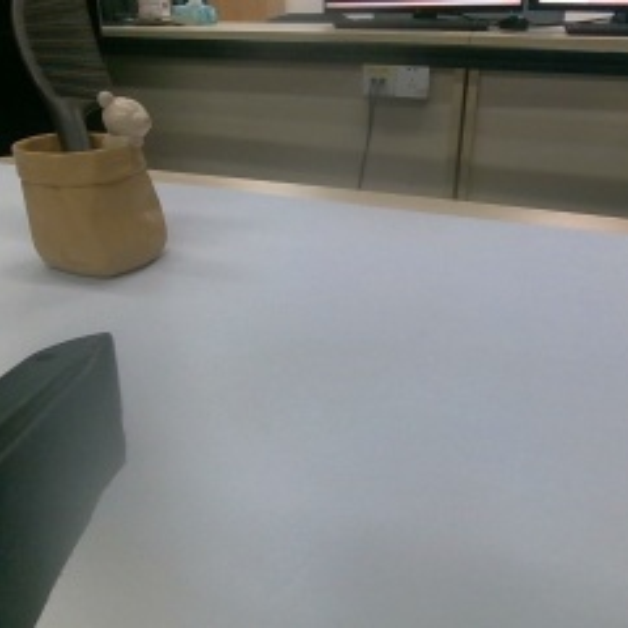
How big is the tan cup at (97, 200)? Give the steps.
Real size ≈ 7.5 cm
Edge pixels: (29, 216), (152, 188)
Apparent size = √((152 - 29)² + (216 - 188)²) = 126 px
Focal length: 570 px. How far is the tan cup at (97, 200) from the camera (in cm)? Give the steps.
Depth = focal length × real size / apparent size = 570 × 7.5 / 126 = 33.9 cm
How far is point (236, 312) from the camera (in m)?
0.323
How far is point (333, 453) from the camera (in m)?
0.225
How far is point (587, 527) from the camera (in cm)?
19.4
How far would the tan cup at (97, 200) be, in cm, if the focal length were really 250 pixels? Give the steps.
Depth = focal length × real size / apparent size = 250 × 7.5 / 126 = 14.9 cm
